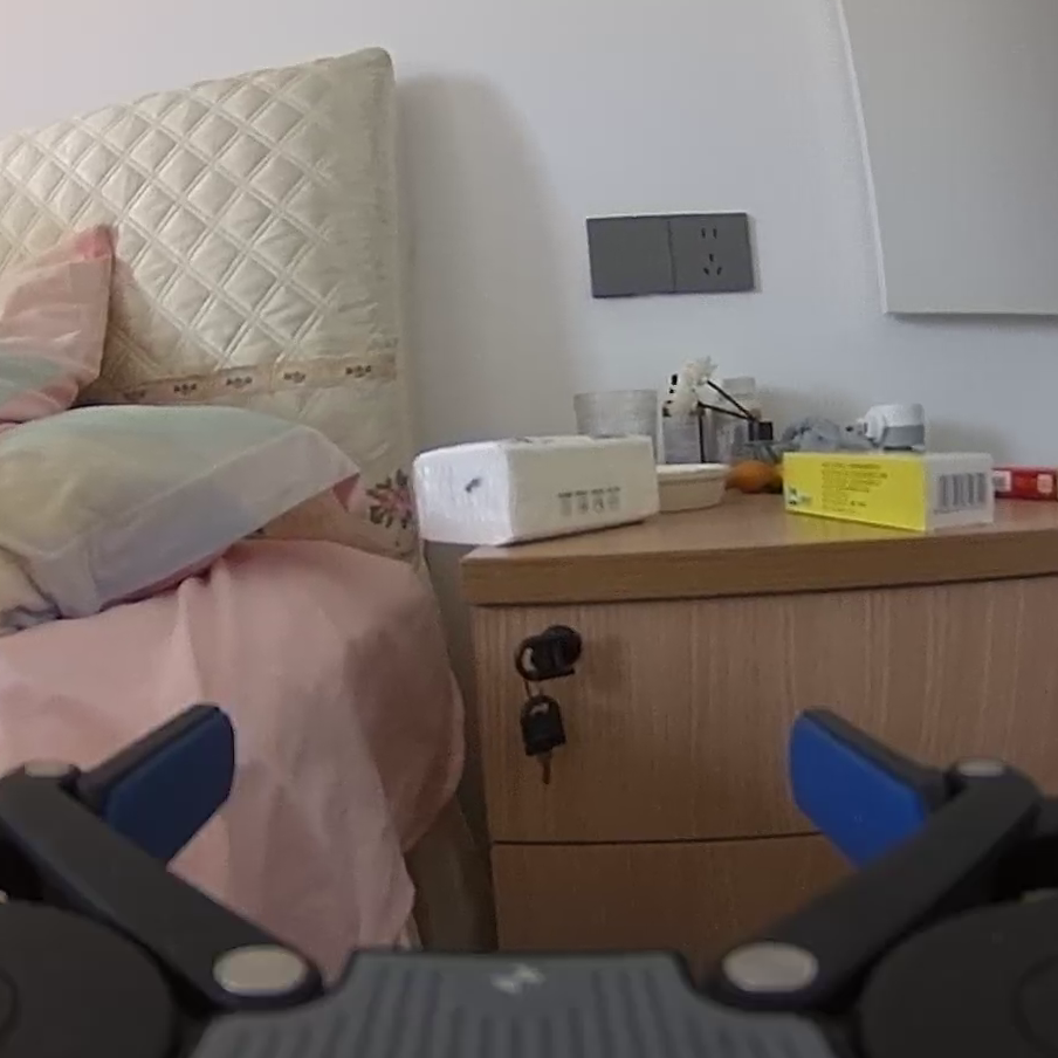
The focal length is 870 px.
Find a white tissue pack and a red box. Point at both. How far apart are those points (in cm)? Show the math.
White tissue pack: pixel (537, 489), depth ≈ 50.7 cm
Red box: pixel (1043, 481), depth ≈ 53.4 cm
Offset in the image plane ≈ 35.9 cm
Depth offset = 53.4 − 50.7 = 2.7 cm
Straight-line distance = √(offset in the image plane² + depth offset²) = √(35.9² + 2.7²) = 36.0 cm
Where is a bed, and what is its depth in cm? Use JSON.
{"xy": [5, 672], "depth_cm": 29.4}
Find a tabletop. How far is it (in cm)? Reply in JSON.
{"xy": [824, 542], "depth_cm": 43.3}
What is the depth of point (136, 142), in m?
0.780
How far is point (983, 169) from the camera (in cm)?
82.3
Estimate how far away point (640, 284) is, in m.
0.887
